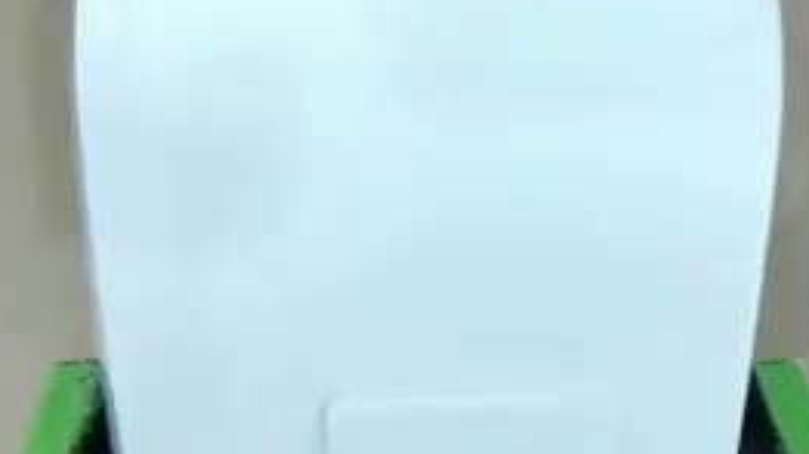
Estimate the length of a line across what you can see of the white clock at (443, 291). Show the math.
Physical size ≈ 5.2 cm
Edge pixels: (95, 305), (761, 279)
Size in the image = √((761 - 95)² + (305 - 279)²) = 667 px
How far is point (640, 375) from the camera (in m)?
0.088
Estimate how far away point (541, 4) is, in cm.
7.9
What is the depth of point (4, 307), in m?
0.144
